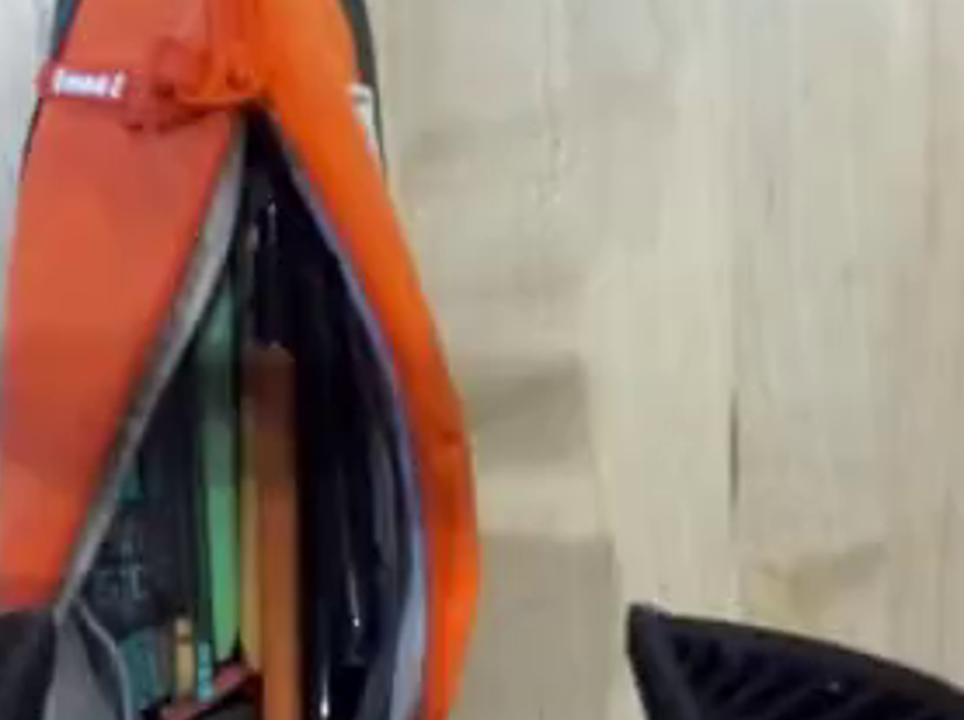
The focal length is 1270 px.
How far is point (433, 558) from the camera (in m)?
0.256
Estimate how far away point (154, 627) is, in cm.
32.0
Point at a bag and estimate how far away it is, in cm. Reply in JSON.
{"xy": [234, 533], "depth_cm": 31.5}
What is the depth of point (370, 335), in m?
0.250
